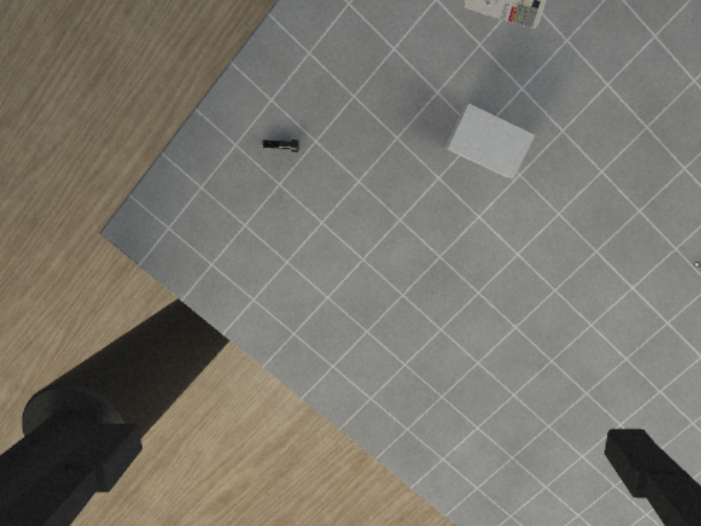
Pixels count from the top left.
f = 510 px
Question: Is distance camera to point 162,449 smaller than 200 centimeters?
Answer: yes

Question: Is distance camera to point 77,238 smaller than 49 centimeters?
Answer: no

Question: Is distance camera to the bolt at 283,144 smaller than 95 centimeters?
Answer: yes

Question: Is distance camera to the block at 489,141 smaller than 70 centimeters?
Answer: yes

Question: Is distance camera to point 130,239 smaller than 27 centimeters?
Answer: no

